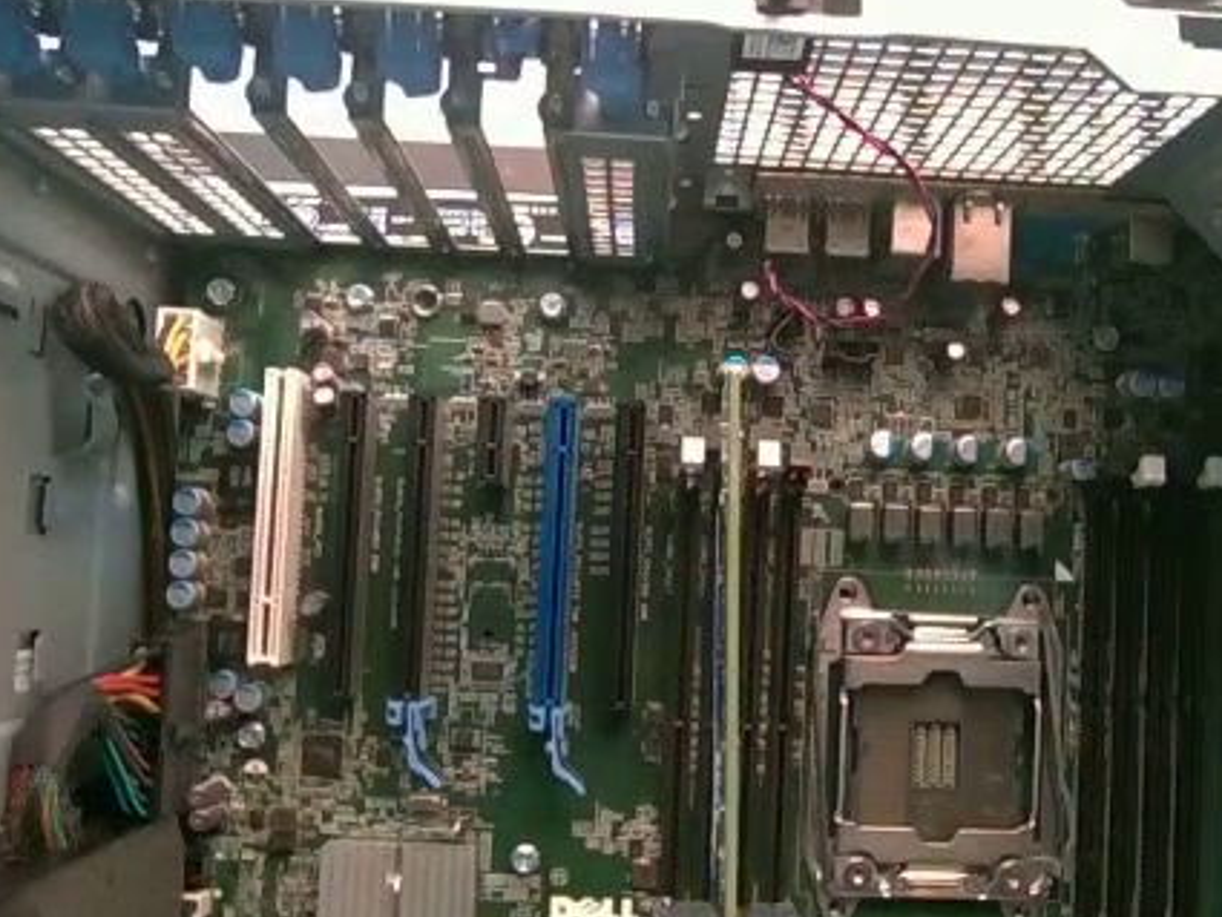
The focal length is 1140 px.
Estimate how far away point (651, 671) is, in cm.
34.4
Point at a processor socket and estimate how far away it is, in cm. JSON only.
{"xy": [930, 763], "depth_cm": 34.2}
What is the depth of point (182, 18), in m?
0.225
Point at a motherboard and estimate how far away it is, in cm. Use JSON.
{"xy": [616, 596], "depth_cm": 34.1}
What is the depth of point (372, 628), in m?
0.341
